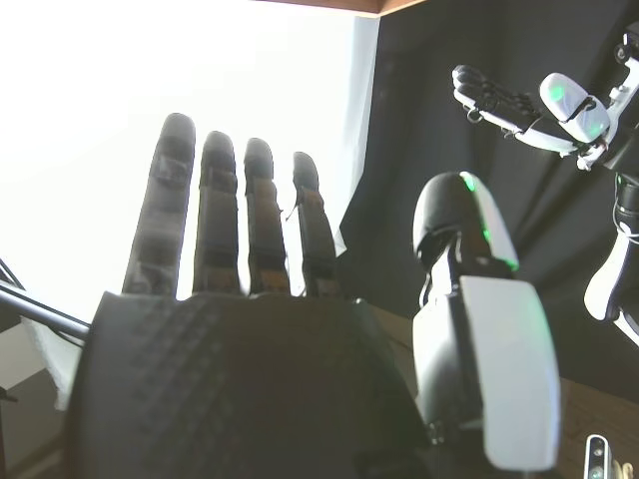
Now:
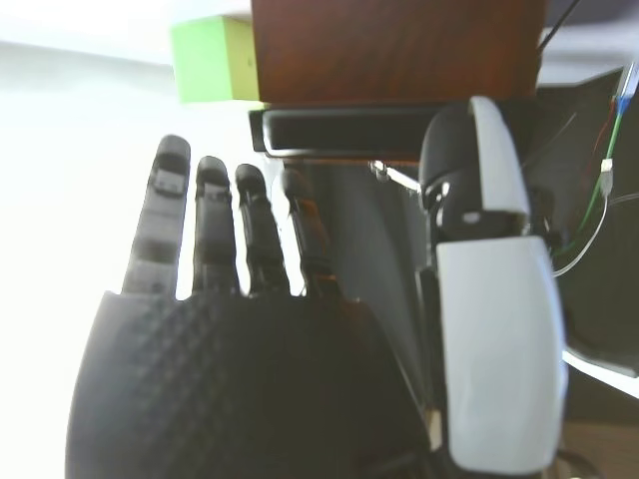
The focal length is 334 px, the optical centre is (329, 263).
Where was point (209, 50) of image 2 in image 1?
out of view
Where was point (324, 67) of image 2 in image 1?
out of view
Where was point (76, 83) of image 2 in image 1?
out of view
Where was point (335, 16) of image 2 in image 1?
out of view
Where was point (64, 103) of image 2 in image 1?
out of view
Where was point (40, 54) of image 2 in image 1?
out of view
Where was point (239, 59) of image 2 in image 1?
out of view
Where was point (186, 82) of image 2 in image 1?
out of view
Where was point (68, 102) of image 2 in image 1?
out of view
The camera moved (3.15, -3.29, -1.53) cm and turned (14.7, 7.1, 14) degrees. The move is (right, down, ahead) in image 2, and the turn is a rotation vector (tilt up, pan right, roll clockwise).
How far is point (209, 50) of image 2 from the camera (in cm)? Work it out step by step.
In image 1: out of view, so can't triangulate
Estimated depth ≈ 24.9 cm
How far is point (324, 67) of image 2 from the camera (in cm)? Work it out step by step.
In image 1: out of view, so can't triangulate
Estimated depth ≈ 17.6 cm
